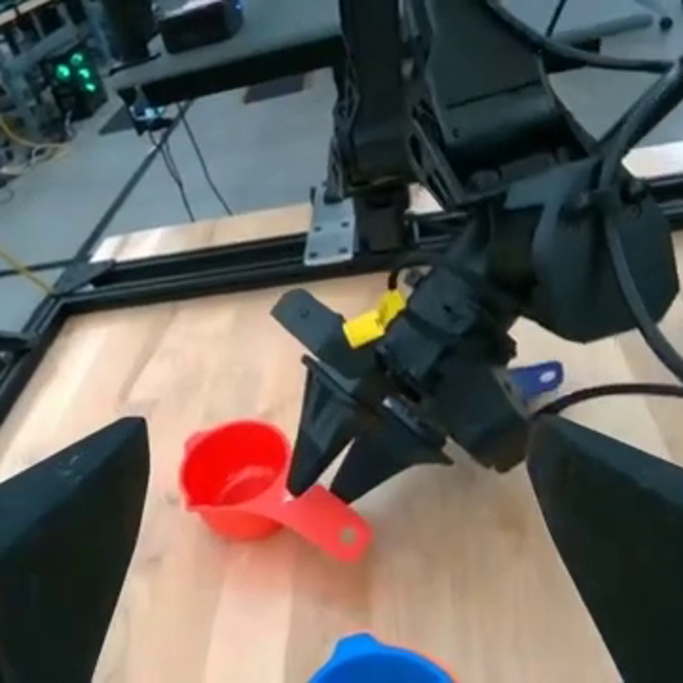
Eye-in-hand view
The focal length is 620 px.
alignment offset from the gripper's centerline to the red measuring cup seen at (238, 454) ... Left: 4.6cm, then down: 16.1cm.
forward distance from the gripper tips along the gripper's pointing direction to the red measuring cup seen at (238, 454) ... 28.1cm.
